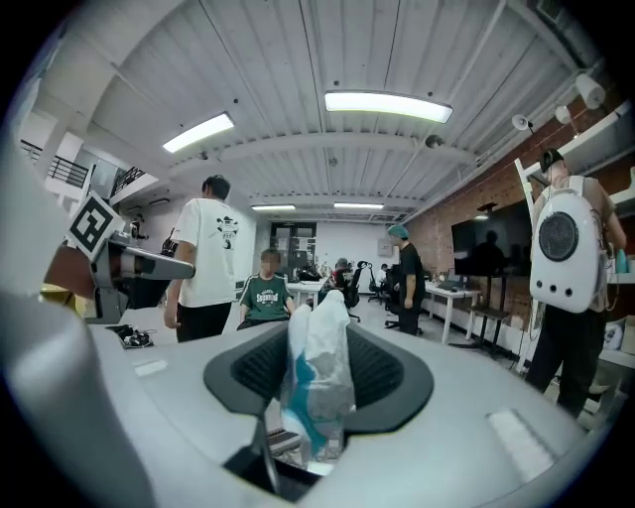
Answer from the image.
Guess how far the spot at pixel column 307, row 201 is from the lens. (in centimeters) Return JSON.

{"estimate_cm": 386.7}

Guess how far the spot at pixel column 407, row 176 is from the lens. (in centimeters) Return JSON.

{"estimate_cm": 261.0}

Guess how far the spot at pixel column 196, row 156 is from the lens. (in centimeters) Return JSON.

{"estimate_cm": 203.9}

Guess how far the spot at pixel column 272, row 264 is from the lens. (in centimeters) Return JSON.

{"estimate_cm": 159.7}

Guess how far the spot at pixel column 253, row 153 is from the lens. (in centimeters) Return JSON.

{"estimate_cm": 194.1}

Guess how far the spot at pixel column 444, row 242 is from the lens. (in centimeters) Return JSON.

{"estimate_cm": 255.3}

